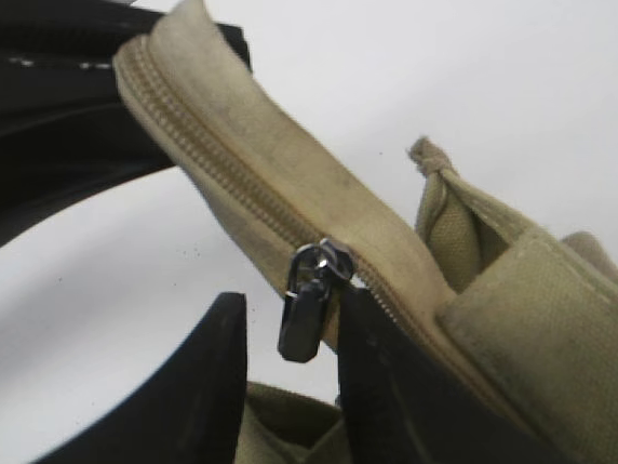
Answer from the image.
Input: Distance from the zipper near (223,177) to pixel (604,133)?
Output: ~317 millimetres
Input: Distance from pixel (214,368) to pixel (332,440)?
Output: ~38 millimetres
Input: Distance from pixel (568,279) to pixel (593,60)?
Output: ~303 millimetres
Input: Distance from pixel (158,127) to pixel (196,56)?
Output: ~16 millimetres
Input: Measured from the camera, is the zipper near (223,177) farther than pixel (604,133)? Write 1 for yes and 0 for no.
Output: 0
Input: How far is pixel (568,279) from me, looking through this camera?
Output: ~122 millimetres
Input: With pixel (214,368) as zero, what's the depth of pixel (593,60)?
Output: ~278 millimetres
